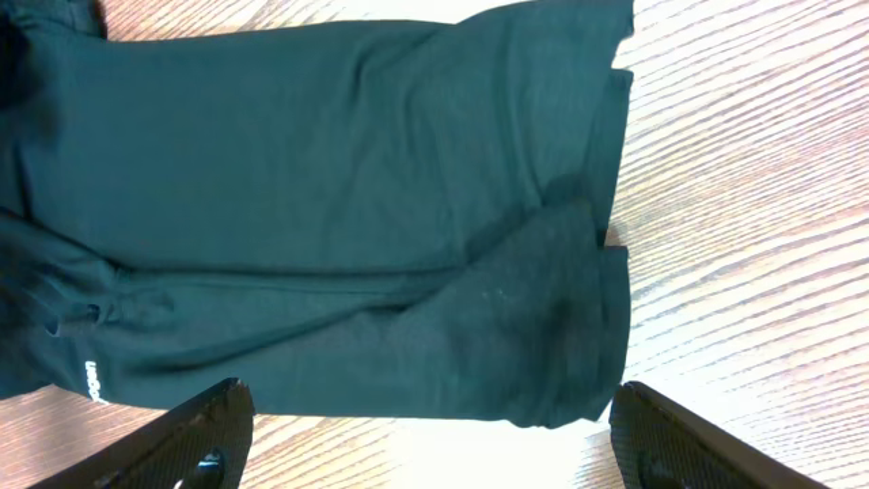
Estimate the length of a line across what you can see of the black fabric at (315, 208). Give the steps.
Real size ≈ 28.8 cm
Opposite edges: (315, 26), (315, 413)
Apparent size = 413 - 26 = 387 px
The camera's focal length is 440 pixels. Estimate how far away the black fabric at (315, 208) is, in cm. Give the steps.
Distance from the camera = focal length × real size / apparent size = 440 × 28.8 / 387 = 32.7 cm
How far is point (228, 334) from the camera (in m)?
0.351
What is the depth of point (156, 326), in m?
0.366
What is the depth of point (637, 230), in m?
0.281
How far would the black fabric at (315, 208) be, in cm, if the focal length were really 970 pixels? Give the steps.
Distance from the camera = focal length × real size / apparent size = 970 × 28.8 / 387 = 72.2 cm
